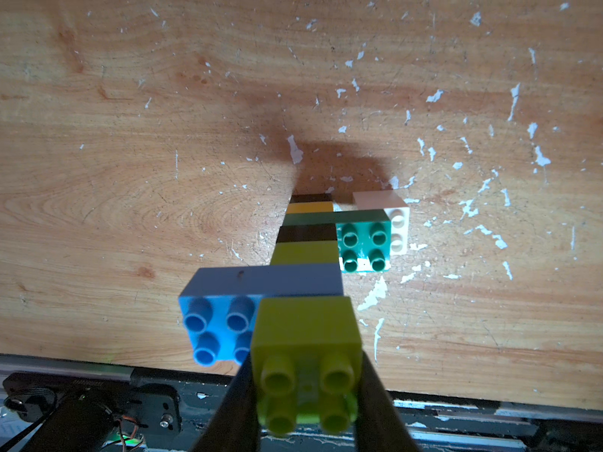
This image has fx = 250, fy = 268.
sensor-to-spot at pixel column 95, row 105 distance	18.4 centimetres
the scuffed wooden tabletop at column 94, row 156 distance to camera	19.8 centimetres
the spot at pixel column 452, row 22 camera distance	15.2 centimetres
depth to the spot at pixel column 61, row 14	16.4 centimetres
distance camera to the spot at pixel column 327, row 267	9.2 centimetres
